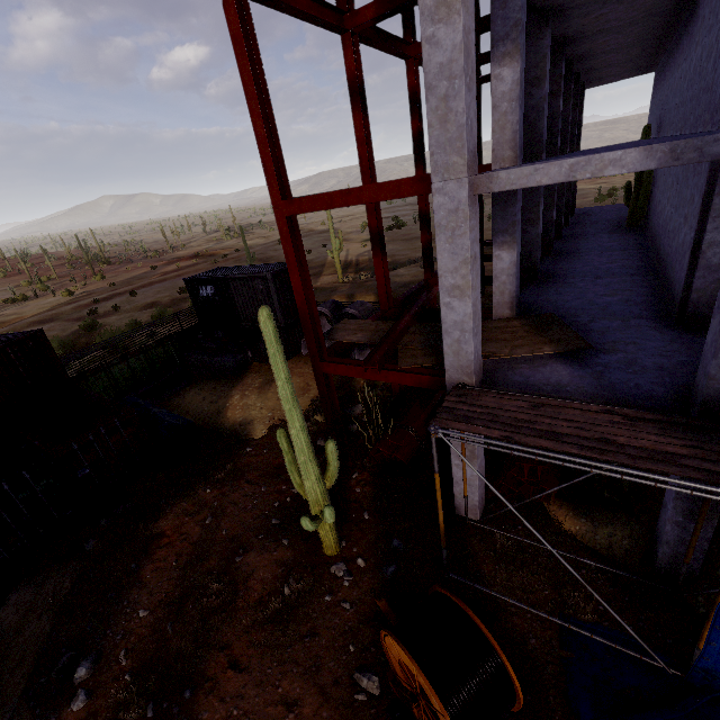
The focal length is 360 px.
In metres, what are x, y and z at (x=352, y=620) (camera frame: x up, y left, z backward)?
(-5.38, 0.15, -7.44)

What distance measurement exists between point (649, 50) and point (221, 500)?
26626 millimetres

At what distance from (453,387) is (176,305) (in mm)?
52440

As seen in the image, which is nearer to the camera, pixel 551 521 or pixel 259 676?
pixel 259 676

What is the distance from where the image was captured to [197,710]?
6418 mm

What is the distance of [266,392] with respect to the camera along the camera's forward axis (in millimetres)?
16188

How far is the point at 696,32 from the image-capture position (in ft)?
33.8

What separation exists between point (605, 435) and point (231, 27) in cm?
969

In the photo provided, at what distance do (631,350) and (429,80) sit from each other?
6.78 metres

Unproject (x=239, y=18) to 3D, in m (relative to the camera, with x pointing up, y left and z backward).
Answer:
(6.31, 2.24, -6.66)

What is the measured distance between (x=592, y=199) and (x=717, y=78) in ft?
282

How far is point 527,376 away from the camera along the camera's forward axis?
300 inches

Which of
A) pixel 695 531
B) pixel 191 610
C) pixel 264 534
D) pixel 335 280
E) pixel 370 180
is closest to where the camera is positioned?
pixel 695 531

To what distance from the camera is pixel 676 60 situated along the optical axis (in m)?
13.7

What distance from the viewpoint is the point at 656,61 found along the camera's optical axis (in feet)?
64.8

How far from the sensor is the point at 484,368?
821 centimetres

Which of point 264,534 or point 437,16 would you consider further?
point 264,534

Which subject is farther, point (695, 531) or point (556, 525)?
point (556, 525)

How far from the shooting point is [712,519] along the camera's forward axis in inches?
240

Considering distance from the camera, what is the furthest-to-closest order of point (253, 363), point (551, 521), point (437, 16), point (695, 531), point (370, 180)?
point (253, 363) → point (370, 180) → point (551, 521) → point (695, 531) → point (437, 16)

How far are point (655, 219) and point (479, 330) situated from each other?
12.8m

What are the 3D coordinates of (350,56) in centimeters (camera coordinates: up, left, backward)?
(811, 26, -962)

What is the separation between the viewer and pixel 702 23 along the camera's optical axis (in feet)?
31.6
